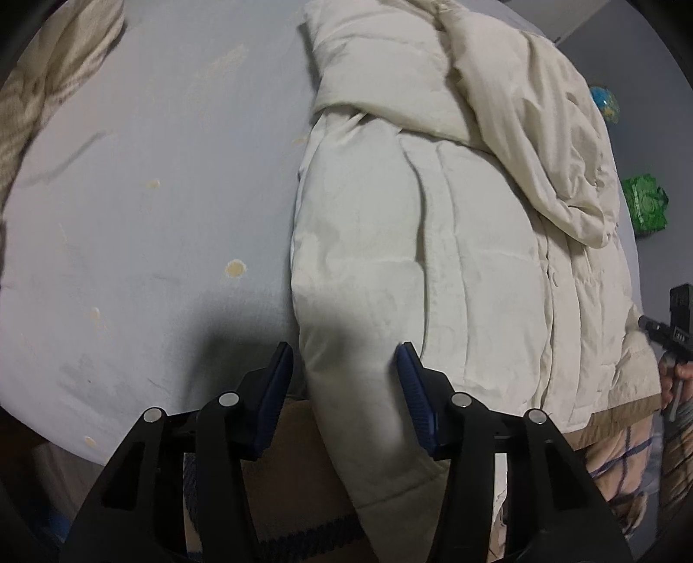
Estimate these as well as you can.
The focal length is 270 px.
The 3D distance between the surface at 448,454 and the surface at 566,310 comes to 22.9 cm.
The distance from the camera to the surface at 292,441 is 10.2 cm.
From the lens, the surface at 448,454 is about 6.3 cm away.
From where the picture was taken, the surface at 566,310 is about 19.5 cm away.
The surface at 280,266 is at a depth of 17.5 cm.
Seen from the camera, the surface at 269,91 lies at a depth of 21.3 cm.
The estimated depth of the surface at 199,290 from the camera is 15.8 cm.
The surface at 280,266 lies at a distance from the surface at 199,290 of about 5.9 cm.
